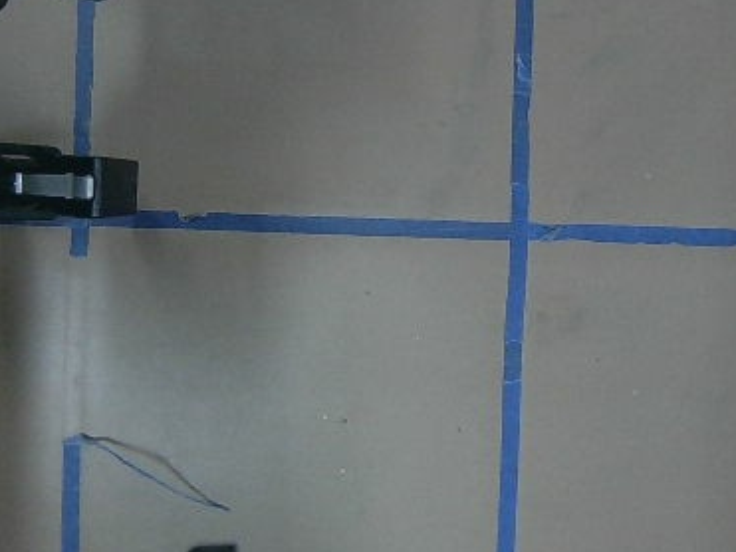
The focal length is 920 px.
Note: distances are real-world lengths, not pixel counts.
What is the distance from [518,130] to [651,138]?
0.243 feet

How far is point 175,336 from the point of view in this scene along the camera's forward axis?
532 mm

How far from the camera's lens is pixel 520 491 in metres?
0.522

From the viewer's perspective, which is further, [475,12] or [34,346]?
[34,346]

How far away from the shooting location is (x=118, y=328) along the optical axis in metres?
0.534

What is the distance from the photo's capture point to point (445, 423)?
1.715ft

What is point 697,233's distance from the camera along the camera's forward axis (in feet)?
1.643

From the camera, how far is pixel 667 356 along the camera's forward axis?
1.667ft

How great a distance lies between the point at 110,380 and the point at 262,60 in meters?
0.199

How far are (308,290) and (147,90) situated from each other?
0.143 meters

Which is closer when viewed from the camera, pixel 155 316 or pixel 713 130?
pixel 713 130

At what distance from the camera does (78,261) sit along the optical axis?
53.3 cm

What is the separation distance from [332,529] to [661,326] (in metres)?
0.218

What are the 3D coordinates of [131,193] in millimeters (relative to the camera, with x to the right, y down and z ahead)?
(-115, -41, 461)

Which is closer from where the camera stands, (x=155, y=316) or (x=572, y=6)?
(x=572, y=6)

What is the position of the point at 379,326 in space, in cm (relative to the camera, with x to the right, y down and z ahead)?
(0.7, 2.8, 52.1)

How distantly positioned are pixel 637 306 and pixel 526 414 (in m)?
0.087

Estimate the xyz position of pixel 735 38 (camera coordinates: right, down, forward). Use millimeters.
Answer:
(202, -131, 489)

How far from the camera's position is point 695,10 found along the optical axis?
49.0cm

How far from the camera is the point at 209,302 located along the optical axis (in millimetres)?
529

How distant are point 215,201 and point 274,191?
3.4 centimetres
